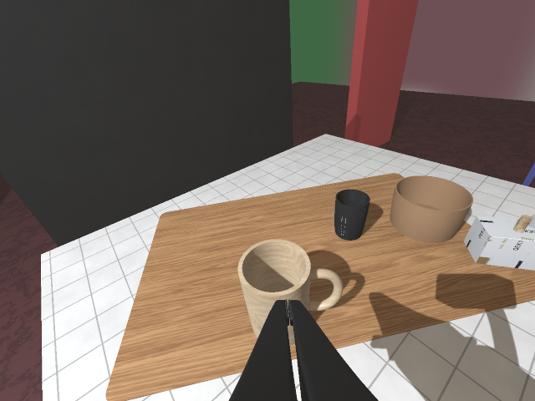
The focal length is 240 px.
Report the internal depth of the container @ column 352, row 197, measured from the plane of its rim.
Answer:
6.5 centimeters
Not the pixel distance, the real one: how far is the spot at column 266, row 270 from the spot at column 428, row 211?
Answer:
24.9 centimeters
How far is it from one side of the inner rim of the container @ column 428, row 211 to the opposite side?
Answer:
10.0 centimeters
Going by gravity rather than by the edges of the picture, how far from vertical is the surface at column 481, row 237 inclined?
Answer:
0 deg
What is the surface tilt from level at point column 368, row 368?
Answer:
0 deg
